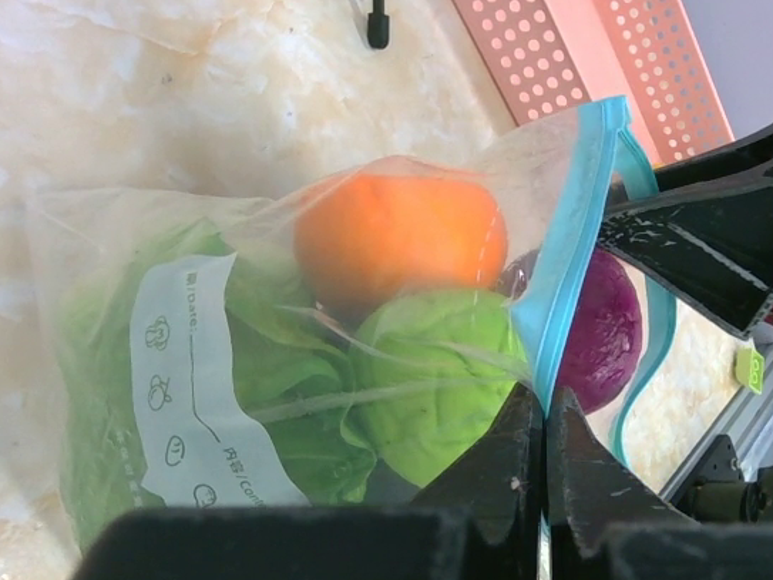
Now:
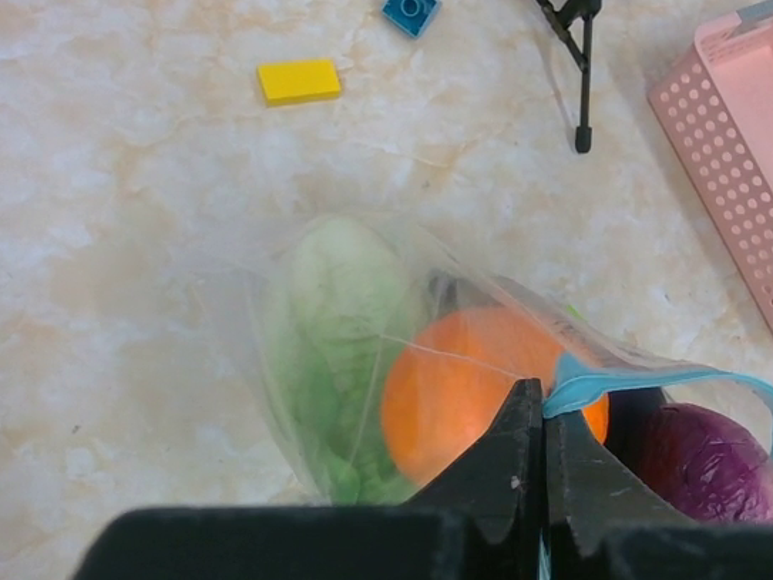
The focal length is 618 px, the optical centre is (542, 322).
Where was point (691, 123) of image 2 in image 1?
[500, 21]
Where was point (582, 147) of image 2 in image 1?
[378, 41]
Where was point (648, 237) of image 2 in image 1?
[459, 155]
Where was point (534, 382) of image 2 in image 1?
moved
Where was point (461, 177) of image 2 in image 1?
[220, 70]
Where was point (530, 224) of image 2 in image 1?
[321, 137]
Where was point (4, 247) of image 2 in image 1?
out of view
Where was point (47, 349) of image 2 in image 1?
out of view
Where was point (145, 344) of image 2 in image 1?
out of view
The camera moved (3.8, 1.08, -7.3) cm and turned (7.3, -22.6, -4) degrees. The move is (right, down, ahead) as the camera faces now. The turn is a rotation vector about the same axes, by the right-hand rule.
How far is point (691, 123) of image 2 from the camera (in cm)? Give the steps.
Same point in image 1: (500, 21)
Lens distortion: small
Corrected for the turn = (500, 21) rotated by (-7.3, 22.6, 4) degrees = (766, 106)
Disparity in x = 766 - 691 = 75 px
Pixels from centre = 766 - 542 = 224 px
Depth = (focal length * move right - pixels from centre * move ahead) / disparity = (618 * 3.8 - 224 * (-7.3)) / 75 = (2348.4 - (-1635.2)) / 75 = 3983.6 / 75 = 53.1 cm
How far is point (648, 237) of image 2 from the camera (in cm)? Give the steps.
Same point in image 1: (459, 155)
Lens distortion: small
Corrected for the turn = (459, 155) rotated by (-7.3, 22.6, 4) degrees = (715, 238)
Disparity in x = 715 - 648 = 67 px
Pixels from centre = 715 - 542 = 173 px
Depth = (focal length * move right - pixels from centre * move ahead) / disparity = (618 * 3.8 - 173 * (-7.3)) / 67 = (2348.4 - (-1262.9)) / 67 = 3611.3 / 67 = 53.9 cm
